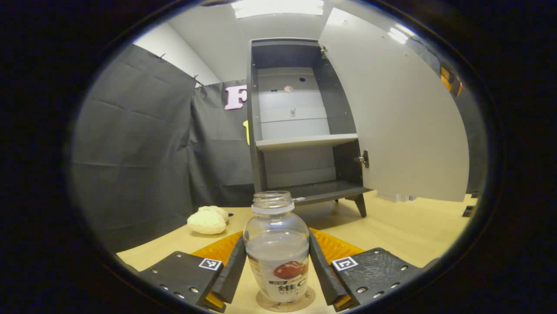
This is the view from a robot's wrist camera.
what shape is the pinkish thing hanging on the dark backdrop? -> It's shaped like a capital letter F.
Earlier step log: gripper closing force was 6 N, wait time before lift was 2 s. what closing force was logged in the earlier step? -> 6 N
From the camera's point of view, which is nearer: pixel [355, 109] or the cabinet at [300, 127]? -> pixel [355, 109]
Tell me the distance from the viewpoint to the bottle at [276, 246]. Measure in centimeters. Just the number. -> 8.1
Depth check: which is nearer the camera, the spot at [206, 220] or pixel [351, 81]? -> pixel [351, 81]
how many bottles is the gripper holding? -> There is one bottle between the jaws.
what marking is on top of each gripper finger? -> Each finger has a black-and-white square fiducial-style tag.
